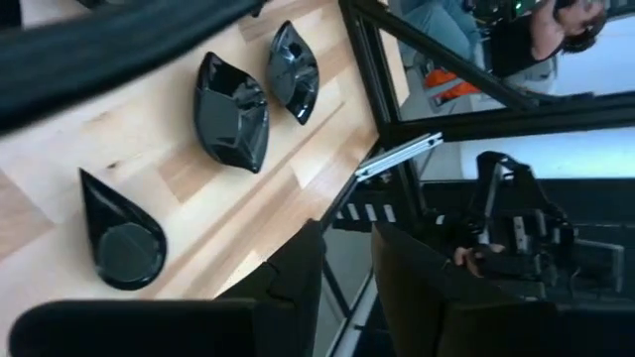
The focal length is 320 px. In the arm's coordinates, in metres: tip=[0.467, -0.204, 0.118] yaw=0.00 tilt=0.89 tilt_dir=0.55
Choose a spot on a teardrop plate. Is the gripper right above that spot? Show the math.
Teardrop plate: at (118, 233)
Spot straight below the gripper: (153, 220)
Error right in the picture ~ -0.023 m
Error up in the picture ~ -0.008 m
Picture right, in the arm's axes = (cos(yaw), sin(yaw)) = (cos(0.00), sin(0.00)) = (1.000, 0.000)
Picture up, in the arm's axes = (-sin(yaw), cos(yaw)) = (0.000, 1.000)
Move = error right * picture right + error up * picture up = -0.023 * (1.000, 0.000) + (-0.008) * (0.000, 1.000) = (-0.023, -0.008) m
Target = tip + move = (0.467, -0.204) + (-0.023, -0.008) = (0.444, -0.212) m
Length of the move = sqrt((-0.023)**2 + (-0.008)**2) = 0.024 m
Lined up (within 0.02 m)? 0.024 >= 0.02, so no
